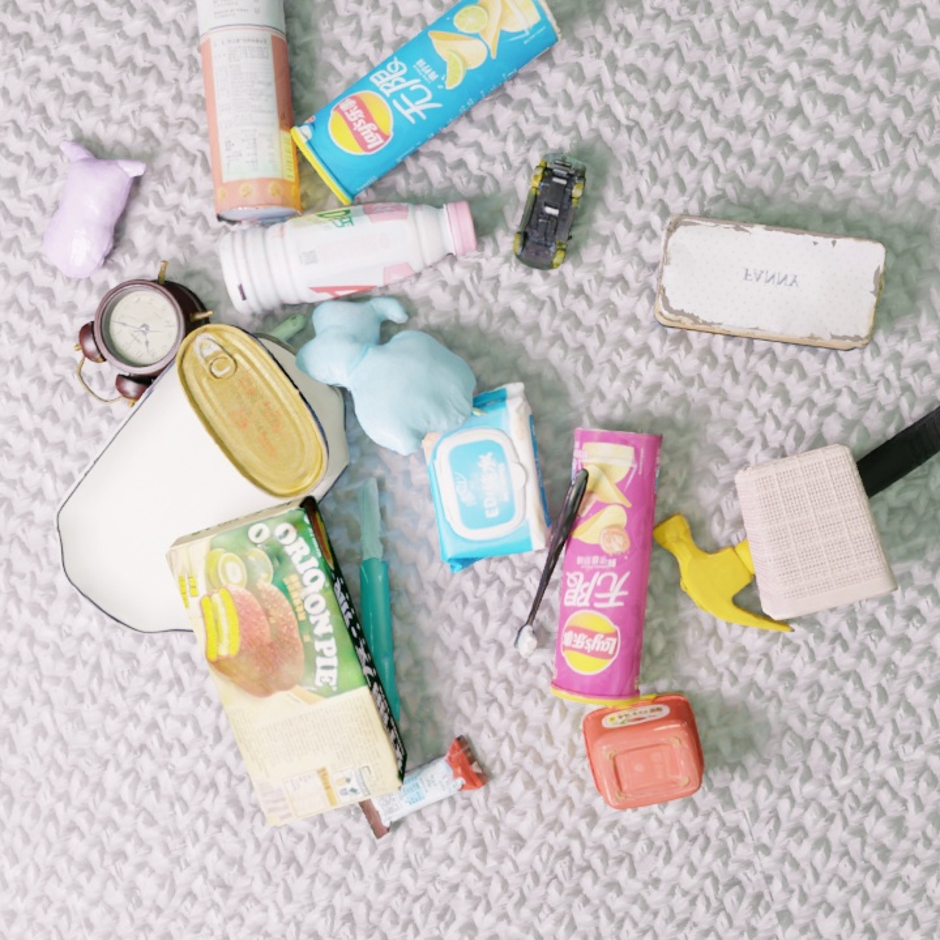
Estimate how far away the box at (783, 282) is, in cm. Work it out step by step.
Opposite edges: (658, 267), (878, 298)
Real size parallel to the image plane: about 17.2 cm
Size in the image = sqrt((878 - 658)^2 + (298 - 267)^2) = 222 px
Focal length: about 1200 px
Distance = focal length * real size / size in the image = 1200 * 17.2 / 222 = 93.0 cm
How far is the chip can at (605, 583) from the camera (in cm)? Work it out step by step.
Opposite edges: (618, 431), (593, 704)
Real size parallel to the image plane: about 21.4 cm
Size in the image = sqrt((618 - 593)^2 + (704 - 431)^2) = 274 px
Distance = focal length * real size / size in the image = 1200 * 21.4 / 274 = 93.7 cm
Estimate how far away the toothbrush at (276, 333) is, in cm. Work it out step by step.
Opposite edges: (127, 403), (306, 318)
Real size parallel to the image plane: about 16.2 cm
Size in the image = sqrt((306 - 127)^2 + (403 - 318)^2) = 198 px
Distance = focal length * real size / size in the image = 1200 * 16.2 / 198 = 98.2 cm
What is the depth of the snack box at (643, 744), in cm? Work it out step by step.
Opposite edges: (589, 764), (699, 738)
Real size parallel to the image plane: about 8.9 cm
Size in the image = sqrt((699 - 589)^2 + (764 - 738)^2) = 113 px
Distance = focal length * real size / size in the image = 1200 * 8.9 / 113 = 94.5 cm
